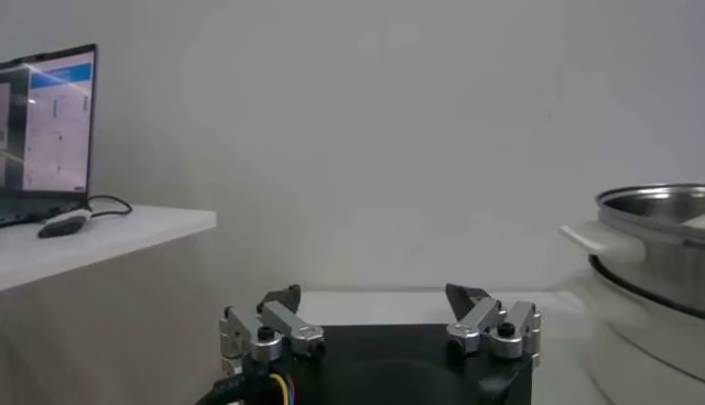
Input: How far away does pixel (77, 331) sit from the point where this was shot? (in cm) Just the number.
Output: 85.8
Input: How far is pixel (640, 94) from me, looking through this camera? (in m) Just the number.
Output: 0.594
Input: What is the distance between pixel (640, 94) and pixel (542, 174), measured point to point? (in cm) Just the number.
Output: 19.6
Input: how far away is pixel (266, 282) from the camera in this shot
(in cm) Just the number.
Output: 76.2
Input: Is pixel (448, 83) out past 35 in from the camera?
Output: nope
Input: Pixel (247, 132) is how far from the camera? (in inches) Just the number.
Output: 27.8
